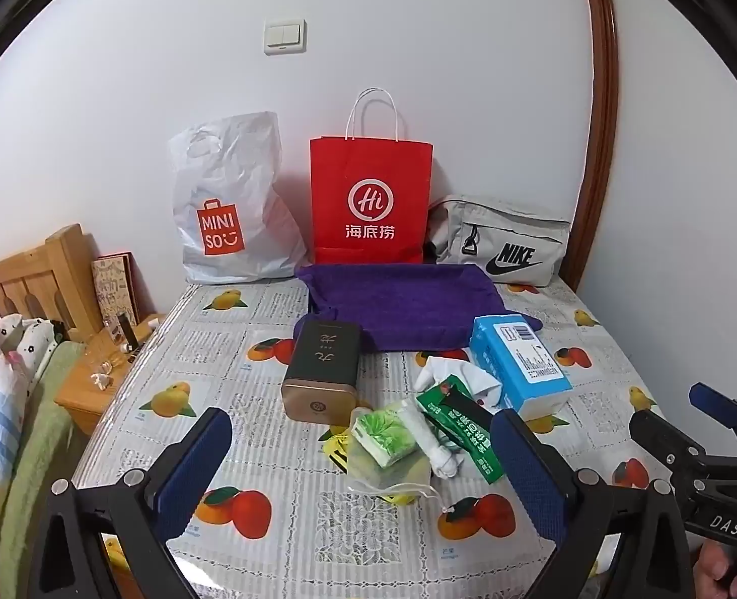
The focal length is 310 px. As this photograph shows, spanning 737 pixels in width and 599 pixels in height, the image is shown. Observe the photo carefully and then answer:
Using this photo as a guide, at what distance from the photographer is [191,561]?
17.3 centimetres

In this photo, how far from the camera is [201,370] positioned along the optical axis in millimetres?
388

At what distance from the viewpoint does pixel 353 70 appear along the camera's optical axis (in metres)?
0.533

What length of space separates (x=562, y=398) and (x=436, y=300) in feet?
0.984

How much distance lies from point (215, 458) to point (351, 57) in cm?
72.2

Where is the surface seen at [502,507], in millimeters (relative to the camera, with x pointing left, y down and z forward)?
(-143, 214, 248)

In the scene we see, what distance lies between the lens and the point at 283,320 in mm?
496

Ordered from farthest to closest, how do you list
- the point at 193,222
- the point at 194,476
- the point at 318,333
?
the point at 193,222 > the point at 318,333 > the point at 194,476

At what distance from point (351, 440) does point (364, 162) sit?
466 mm

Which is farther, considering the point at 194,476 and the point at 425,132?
the point at 425,132

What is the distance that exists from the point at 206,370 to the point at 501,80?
2.764 feet

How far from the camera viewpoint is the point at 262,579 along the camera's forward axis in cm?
17.6

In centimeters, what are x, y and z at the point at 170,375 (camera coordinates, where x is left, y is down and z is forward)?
(28.6, 10.5, 37.1)

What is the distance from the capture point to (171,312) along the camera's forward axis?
1.633 ft

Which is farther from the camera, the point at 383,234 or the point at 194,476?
the point at 383,234

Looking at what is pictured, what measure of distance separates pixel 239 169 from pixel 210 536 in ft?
1.698

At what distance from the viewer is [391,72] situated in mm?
542

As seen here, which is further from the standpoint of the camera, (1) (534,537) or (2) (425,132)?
(2) (425,132)

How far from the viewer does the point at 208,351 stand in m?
0.422

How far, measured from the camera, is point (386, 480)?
245 mm

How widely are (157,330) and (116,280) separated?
426mm

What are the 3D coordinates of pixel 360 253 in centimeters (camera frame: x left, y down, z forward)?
(1.6, -9.4, 63.3)

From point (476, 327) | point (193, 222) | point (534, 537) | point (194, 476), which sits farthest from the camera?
point (193, 222)
